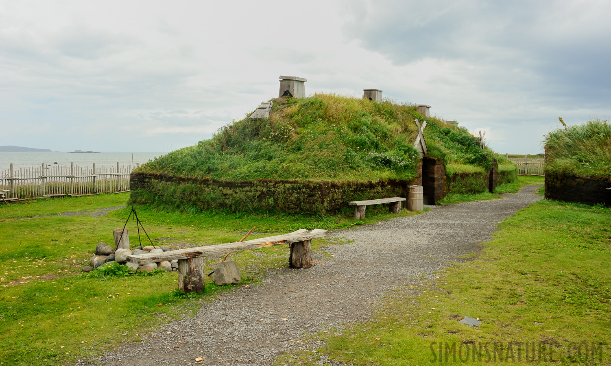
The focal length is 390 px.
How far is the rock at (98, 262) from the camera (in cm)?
776.2
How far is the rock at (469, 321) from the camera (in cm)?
501.0
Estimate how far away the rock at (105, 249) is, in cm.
812.5
